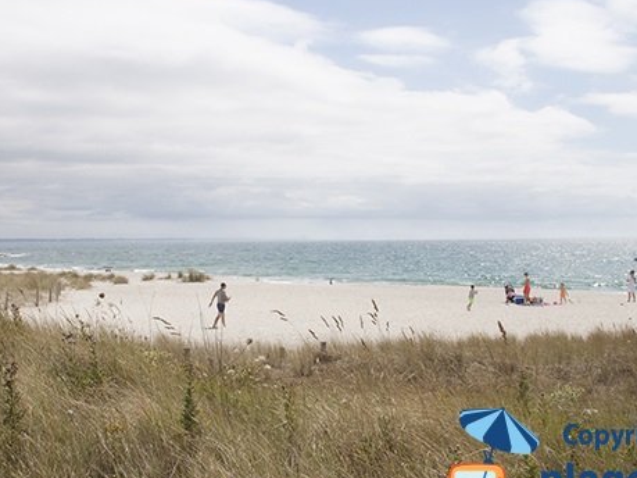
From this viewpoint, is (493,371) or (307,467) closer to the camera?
(307,467)

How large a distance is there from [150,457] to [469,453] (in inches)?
77.2

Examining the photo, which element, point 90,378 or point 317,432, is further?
point 90,378

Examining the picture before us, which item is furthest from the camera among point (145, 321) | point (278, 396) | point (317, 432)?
point (145, 321)

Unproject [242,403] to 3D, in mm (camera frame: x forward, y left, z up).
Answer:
(4850, 582, -1254)

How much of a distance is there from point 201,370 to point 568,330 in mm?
17672

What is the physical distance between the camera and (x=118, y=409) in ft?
14.8

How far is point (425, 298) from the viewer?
1500 inches

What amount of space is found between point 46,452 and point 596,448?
329 cm

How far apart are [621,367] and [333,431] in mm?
8512

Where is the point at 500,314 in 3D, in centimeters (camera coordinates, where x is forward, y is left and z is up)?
(2749, -774, -323)

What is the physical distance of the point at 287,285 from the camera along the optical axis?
47.8 meters

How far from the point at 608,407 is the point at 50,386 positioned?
4.84m

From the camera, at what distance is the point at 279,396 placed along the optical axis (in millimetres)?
5089

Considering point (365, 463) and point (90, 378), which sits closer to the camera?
point (365, 463)

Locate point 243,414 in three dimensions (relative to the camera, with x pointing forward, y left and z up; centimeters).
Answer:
(459, 54, -127)

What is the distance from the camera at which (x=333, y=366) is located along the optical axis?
36.3 ft

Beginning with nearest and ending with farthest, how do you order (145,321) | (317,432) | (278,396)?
1. (317,432)
2. (278,396)
3. (145,321)

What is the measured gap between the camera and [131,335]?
357 inches

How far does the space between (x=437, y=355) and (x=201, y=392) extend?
7.25 meters

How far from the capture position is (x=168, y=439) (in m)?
4.01

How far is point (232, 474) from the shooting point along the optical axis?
11.3ft

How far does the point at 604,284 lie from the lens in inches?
2385
